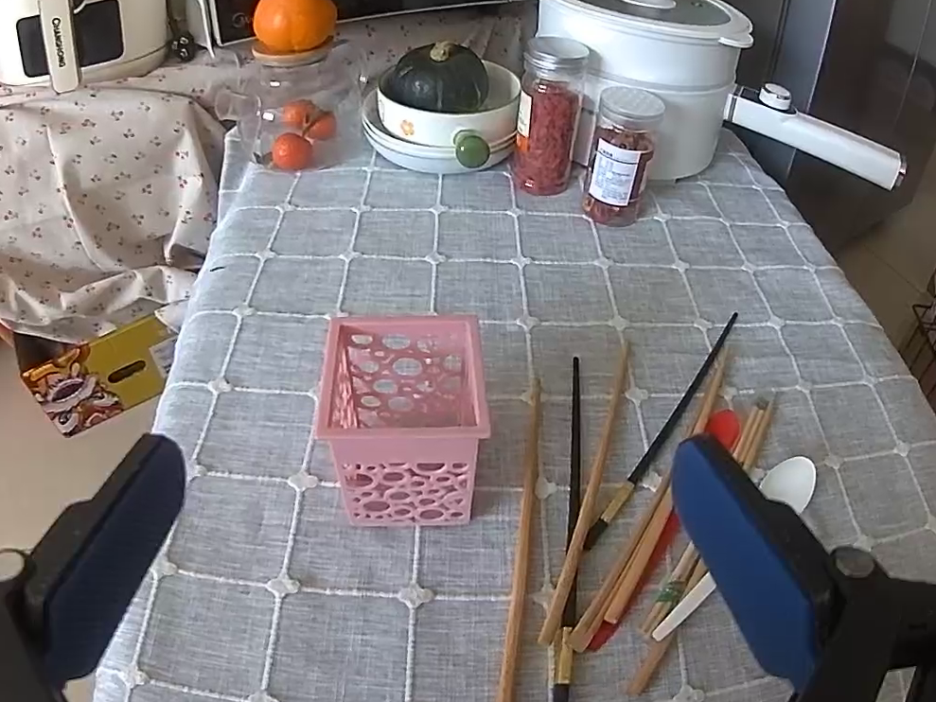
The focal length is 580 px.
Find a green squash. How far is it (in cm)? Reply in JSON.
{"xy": [443, 76], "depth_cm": 54.8}
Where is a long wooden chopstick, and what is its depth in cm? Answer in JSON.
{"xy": [533, 447], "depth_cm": 34.3}
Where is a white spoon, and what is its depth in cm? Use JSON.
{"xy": [790, 482], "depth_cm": 30.2}
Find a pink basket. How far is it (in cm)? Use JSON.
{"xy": [406, 451], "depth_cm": 25.6}
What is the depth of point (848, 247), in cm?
97.5
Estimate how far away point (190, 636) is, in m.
0.248
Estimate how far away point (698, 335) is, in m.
0.419
